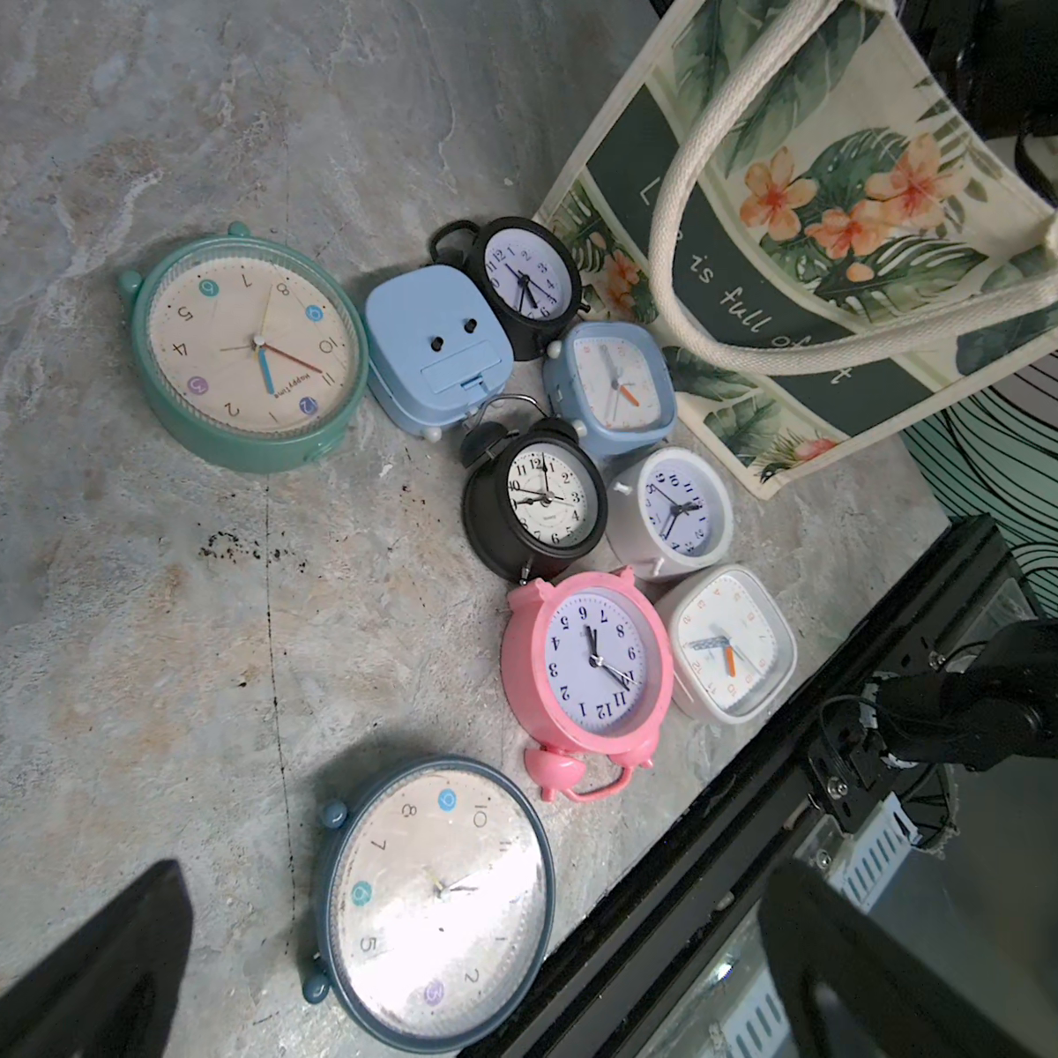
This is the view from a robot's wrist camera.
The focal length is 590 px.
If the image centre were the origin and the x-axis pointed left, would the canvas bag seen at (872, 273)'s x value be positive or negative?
negative
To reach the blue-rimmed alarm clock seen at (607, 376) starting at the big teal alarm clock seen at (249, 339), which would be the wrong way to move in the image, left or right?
left
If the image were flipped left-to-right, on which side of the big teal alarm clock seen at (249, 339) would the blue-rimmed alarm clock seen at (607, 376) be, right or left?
left
